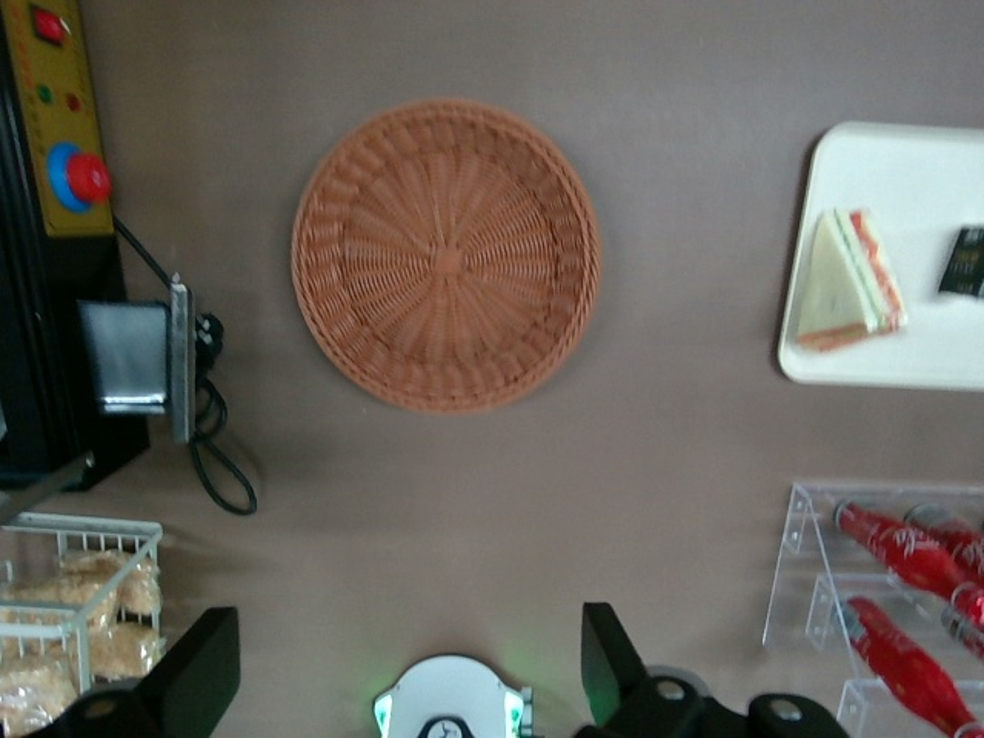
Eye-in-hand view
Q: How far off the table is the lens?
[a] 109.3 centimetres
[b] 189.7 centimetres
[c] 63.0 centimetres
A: [c] 63.0 centimetres
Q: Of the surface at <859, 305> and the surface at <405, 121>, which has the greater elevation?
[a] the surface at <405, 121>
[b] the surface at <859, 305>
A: [b] the surface at <859, 305>
